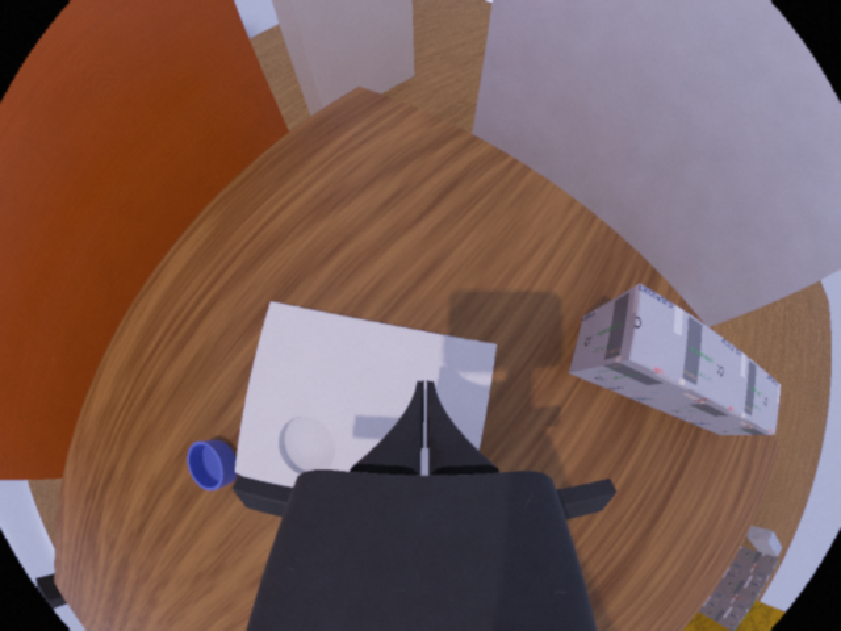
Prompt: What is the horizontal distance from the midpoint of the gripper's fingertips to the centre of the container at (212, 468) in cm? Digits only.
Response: 14.9

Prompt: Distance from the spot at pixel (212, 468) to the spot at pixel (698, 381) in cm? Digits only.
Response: 29.3

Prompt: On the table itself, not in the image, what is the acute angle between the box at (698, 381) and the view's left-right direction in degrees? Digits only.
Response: 23

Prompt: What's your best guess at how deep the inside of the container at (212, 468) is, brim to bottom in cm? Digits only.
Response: 1.3

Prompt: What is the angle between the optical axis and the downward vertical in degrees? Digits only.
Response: 16

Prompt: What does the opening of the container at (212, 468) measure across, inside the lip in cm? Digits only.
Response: 2.9

